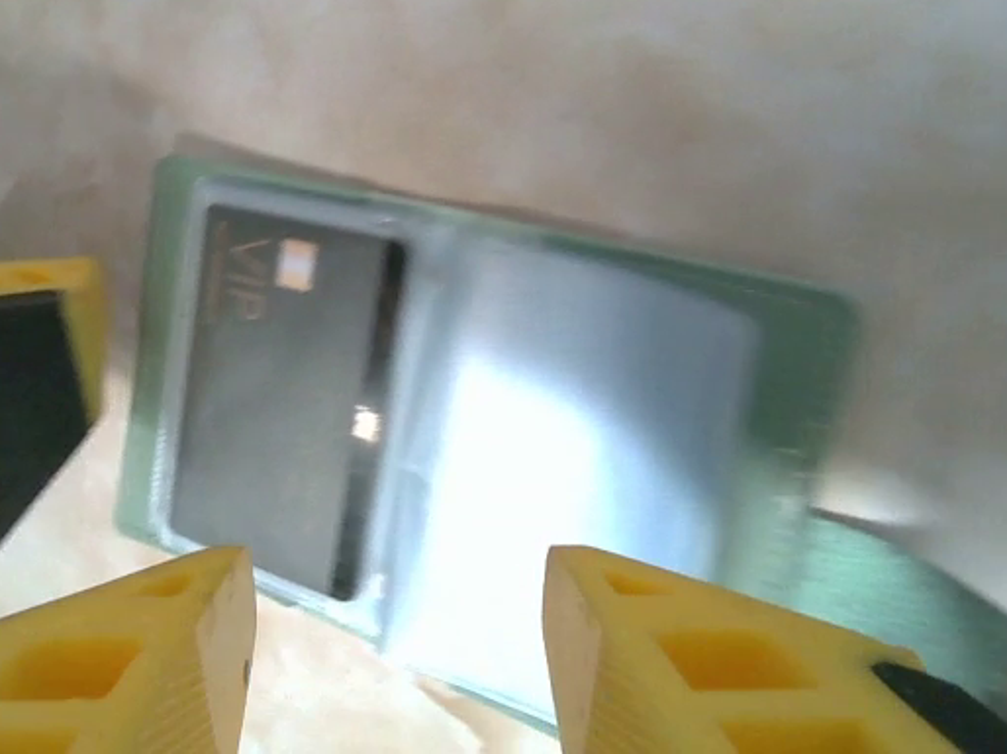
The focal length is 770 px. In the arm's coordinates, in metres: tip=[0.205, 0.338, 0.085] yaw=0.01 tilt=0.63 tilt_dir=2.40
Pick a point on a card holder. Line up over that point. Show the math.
Card holder: pixel (490, 422)
Going straight down, the gripper lands at: (560, 456)
Gap right in the picture: about -0.015 m
Gap up in the picture: about 0.006 m
Picture right, in the arm's axes = (cos(yaw), sin(yaw)) = (cos(0.01), sin(0.01)) = (1.000, 0.010)
Picture up, in the arm's axes = (-sin(yaw), cos(yaw)) = (-0.010, 1.000)
Move = gap right * picture right + gap up * picture up = -0.015 * (1.000, 0.010) + 0.006 * (-0.010, 1.000) = (-0.015, 0.006) m
Target = tip + move = (0.205, 0.338) + (-0.015, 0.006) = (0.190, 0.344) m
Distance to move = sqrt((-0.015)^2 + 0.006^2) = 0.016 m
Lined up before the move (within 0.02 m)? 0.016 < 0.02, so yes
